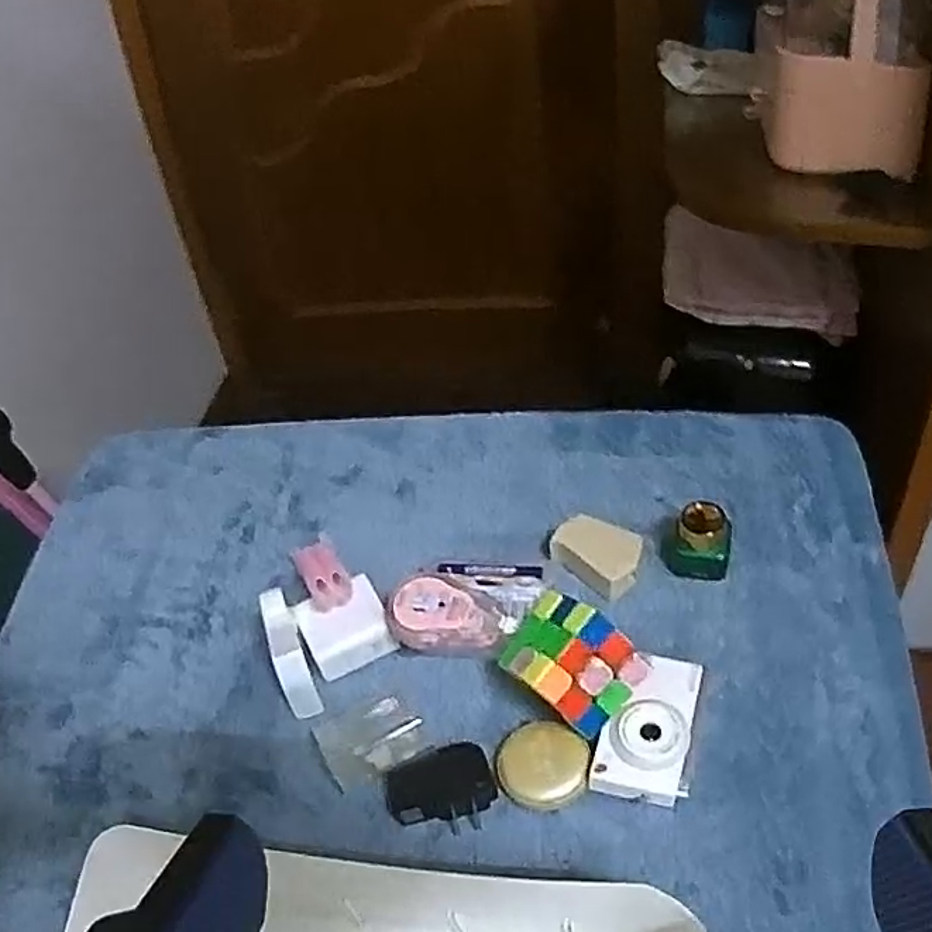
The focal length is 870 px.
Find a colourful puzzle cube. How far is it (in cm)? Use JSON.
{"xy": [561, 636], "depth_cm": 47.0}
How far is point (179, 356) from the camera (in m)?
1.514
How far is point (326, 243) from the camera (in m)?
1.484
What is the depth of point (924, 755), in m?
0.485
